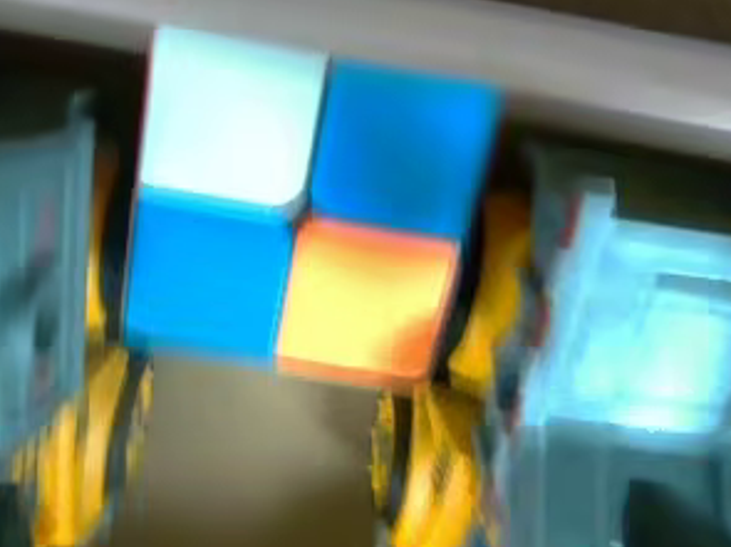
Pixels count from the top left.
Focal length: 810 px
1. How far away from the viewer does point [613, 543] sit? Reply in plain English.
The camera sees point [613, 543] at a depth of 115 mm.
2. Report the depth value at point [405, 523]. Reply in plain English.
Point [405, 523] lies at roughly 160 mm from the camera.
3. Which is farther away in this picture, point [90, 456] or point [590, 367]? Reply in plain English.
As for point [90, 456] and point [590, 367], the farther away is point [90, 456].
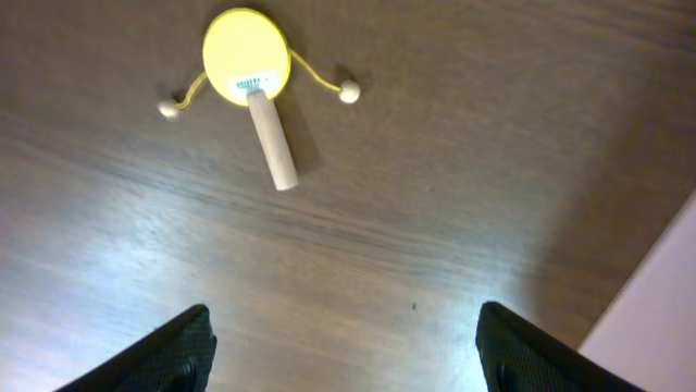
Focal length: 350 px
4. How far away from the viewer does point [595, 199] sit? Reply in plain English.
The camera sees point [595, 199] at a depth of 208 mm.
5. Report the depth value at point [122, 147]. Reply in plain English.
Point [122, 147] lies at roughly 240 mm from the camera.
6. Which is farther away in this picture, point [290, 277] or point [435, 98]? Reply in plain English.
As for point [290, 277] and point [435, 98], the farther away is point [290, 277].
